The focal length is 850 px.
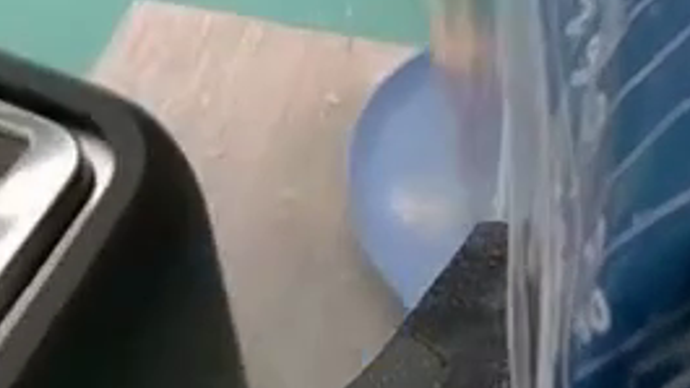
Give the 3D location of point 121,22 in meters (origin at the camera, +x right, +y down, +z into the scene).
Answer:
(-0.120, -0.095, 0.472)

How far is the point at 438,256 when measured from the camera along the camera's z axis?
14.74 inches

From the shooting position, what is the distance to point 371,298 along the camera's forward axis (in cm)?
37.5

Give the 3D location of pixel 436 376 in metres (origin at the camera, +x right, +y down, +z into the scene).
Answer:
(0.007, 0.014, 0.066)

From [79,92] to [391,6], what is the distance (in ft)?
0.991

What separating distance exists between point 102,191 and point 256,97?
10.03 inches

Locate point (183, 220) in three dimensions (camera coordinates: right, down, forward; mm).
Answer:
(-37, 6, 206)

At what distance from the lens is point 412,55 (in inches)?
17.48

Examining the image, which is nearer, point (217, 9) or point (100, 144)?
point (100, 144)

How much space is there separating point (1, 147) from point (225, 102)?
24.3cm

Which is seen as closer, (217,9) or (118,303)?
(118,303)

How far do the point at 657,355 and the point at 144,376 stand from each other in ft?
0.543

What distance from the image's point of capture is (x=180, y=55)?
18.04 inches

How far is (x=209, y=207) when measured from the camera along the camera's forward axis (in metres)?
0.402

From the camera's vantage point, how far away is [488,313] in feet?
0.251

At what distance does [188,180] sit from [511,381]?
0.507 feet

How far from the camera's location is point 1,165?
0.666ft

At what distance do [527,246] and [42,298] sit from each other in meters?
0.117

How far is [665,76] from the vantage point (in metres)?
0.061

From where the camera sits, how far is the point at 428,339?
72 mm
